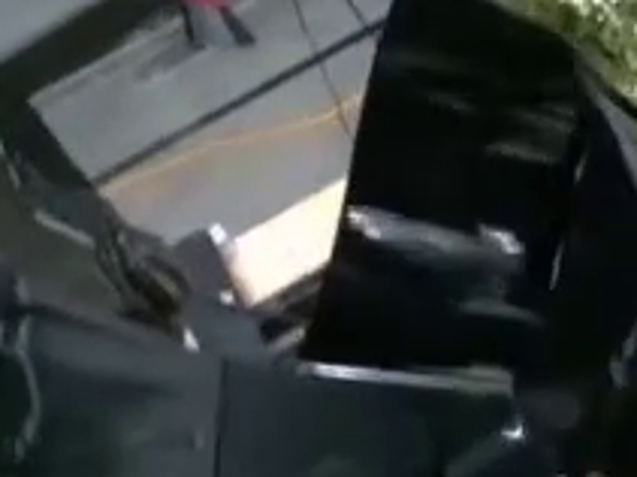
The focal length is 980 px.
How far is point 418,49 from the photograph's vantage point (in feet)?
0.488

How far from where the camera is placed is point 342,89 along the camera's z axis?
2.791 m

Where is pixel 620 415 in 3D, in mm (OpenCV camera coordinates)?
(31, 18, 97)

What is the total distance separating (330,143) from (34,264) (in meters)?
2.102

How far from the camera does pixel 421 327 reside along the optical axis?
0.543 feet

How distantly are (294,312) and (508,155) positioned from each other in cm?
49.0

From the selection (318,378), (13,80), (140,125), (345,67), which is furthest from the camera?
(140,125)

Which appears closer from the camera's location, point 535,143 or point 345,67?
point 535,143

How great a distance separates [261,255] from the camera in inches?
28.73

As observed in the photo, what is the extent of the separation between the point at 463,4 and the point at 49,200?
1.340ft

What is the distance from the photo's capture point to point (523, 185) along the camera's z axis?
0.489 ft

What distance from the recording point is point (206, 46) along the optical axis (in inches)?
134.35

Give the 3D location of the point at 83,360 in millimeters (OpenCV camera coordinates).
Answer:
(-38, 20, 168)

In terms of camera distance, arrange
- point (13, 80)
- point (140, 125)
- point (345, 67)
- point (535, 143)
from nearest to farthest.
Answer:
1. point (535, 143)
2. point (13, 80)
3. point (345, 67)
4. point (140, 125)

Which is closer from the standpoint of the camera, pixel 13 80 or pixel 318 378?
pixel 318 378

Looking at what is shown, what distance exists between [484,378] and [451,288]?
0.052ft

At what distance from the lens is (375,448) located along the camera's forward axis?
0.522 feet

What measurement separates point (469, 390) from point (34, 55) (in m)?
0.791

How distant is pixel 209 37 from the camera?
345.2 centimetres

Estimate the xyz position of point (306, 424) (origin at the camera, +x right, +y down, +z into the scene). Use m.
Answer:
(-0.001, 0.031, 0.163)

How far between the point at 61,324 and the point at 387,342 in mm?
55

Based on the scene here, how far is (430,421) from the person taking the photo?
158 mm

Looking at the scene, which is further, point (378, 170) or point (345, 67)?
point (345, 67)
